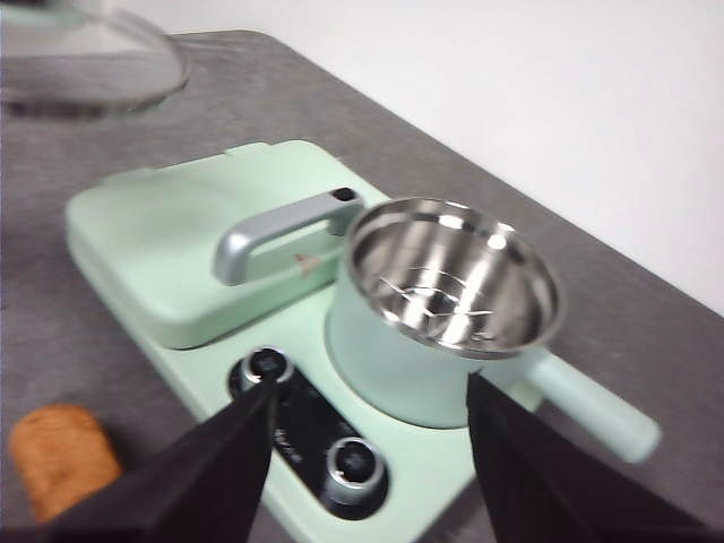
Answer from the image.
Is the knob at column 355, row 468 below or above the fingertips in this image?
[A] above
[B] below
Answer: B
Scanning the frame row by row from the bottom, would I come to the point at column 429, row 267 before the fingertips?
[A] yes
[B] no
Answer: B
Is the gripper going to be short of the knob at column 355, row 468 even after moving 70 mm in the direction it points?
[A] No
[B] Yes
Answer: B
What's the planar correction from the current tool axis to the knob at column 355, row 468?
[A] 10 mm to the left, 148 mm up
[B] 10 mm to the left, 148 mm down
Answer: B
